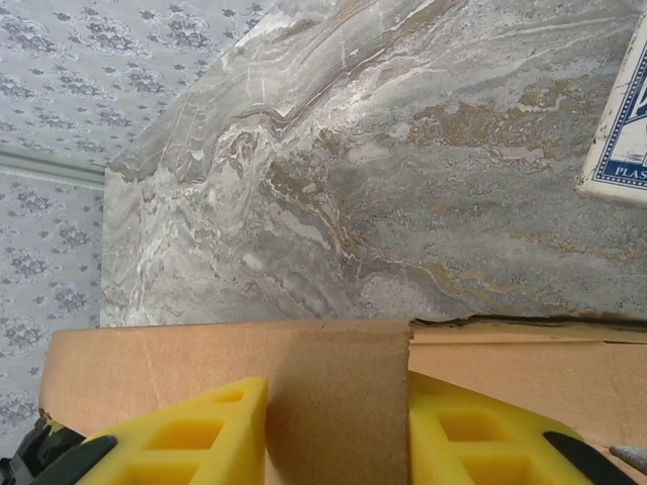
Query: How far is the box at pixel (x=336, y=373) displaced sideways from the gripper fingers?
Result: Right 0.1 cm.
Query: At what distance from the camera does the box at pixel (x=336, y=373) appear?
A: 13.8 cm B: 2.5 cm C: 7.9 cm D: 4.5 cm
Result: C
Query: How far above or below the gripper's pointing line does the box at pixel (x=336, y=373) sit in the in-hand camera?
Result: Up 1.5 cm.
